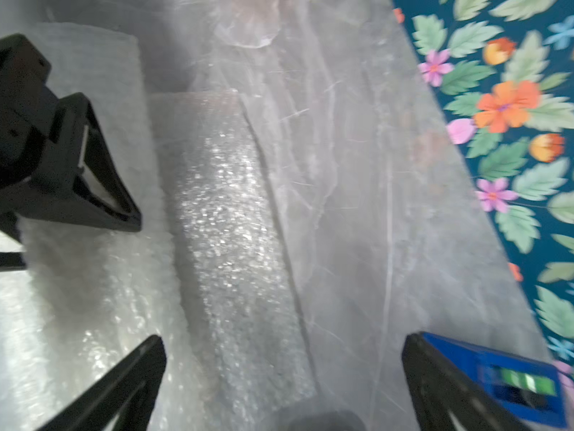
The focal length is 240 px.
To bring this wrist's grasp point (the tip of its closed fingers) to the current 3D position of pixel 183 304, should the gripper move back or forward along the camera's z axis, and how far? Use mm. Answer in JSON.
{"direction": "forward", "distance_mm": 114}

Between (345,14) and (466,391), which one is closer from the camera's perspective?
(466,391)

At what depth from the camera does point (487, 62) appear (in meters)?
0.396

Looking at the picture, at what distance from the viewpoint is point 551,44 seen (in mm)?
337

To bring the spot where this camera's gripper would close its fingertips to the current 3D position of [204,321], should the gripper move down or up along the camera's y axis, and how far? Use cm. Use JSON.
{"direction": "down", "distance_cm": 4.0}

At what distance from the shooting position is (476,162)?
1.444 feet

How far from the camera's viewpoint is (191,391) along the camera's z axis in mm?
198

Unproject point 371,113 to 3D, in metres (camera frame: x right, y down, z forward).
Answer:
(0.135, -0.152, 0.388)

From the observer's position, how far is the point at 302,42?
0.362m

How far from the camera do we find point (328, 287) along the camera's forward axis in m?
0.277

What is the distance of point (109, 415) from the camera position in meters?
0.069

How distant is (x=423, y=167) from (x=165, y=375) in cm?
43.4

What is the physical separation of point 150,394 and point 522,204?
0.535 m

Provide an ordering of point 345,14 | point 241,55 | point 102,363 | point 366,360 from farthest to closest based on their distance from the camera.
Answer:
point 345,14, point 241,55, point 366,360, point 102,363

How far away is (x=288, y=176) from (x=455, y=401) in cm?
24.5

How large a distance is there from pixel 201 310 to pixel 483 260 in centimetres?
44.2

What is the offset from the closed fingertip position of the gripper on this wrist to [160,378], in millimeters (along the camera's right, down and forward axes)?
(-47, 12, -1)

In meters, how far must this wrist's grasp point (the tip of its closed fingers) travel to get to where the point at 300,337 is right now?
0.167

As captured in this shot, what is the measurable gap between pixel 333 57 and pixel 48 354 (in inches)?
18.18

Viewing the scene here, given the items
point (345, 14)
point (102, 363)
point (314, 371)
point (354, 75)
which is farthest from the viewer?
point (345, 14)

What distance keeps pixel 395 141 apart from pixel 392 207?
110 millimetres

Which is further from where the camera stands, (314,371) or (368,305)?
(368,305)

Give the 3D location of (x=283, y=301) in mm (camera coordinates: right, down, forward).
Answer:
(-3, 82, 251)

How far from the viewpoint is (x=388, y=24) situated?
18.95 inches

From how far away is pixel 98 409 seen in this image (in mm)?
66

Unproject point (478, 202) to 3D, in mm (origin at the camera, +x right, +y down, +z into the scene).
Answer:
(343, -23, 448)

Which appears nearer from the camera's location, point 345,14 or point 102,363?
point 102,363
